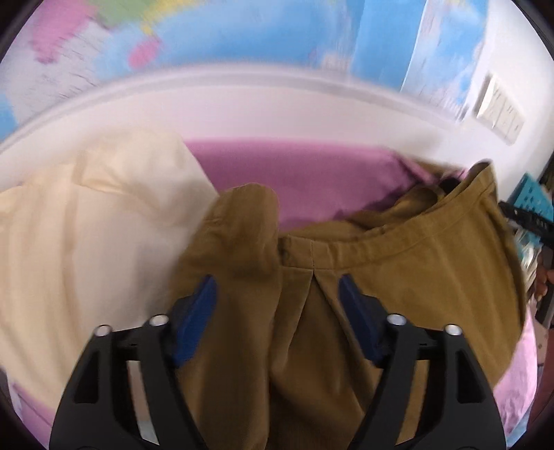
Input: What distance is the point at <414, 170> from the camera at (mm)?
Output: 263 mm
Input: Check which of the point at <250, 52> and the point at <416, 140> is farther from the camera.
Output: the point at <416, 140>
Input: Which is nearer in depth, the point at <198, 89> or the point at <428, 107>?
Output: the point at <198, 89>
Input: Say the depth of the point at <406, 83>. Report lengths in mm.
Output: 179 mm
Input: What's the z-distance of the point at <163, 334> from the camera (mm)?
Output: 63 mm
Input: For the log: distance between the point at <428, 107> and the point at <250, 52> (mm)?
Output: 237 mm
